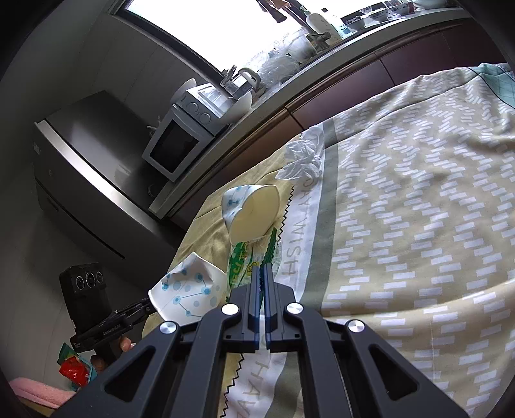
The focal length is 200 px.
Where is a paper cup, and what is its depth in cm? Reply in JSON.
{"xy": [249, 206], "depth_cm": 23.2}
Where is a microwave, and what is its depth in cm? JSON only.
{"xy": [179, 138], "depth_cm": 78.8}
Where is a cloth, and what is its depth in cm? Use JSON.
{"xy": [401, 240], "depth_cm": 11.7}
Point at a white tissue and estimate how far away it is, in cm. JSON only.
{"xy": [304, 151], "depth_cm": 24.8}
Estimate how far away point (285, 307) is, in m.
0.080
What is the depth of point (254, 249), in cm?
24.6
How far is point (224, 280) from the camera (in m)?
0.195
